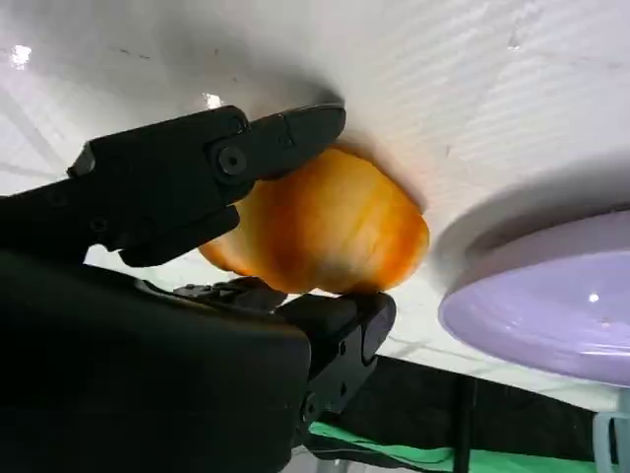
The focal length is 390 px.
The spot at (472, 231) is less than 10 in from camera, true? True or false?
true

Please tell me the depth of the spot at (31, 99) as seen from the camera. Tell me briefly.
Close to 6.3 in.

What's the 3D distance the spot at (427, 354) to the spot at (472, 231)? Answer in a sentence.
That's roughly 10.7 in.

distance camera the spot at (427, 354)
Answer in a sentence.
It's about 16.0 in away.

What's the camera's distance to the spot at (539, 295)? Tell me briefly.
About 8.1 in from the camera.

I want to know how far the spot at (248, 31) is from the camera. Tell me briefly.
Approximately 4.2 in.

The spot at (475, 369) and the spot at (403, 329): which of them is farther from the lens? Tell me briefly.
The spot at (475, 369).

I'd like to know the distance between the spot at (539, 295) and the spot at (248, 31). Tell me briefly.
Somewhere around 7.6 in.

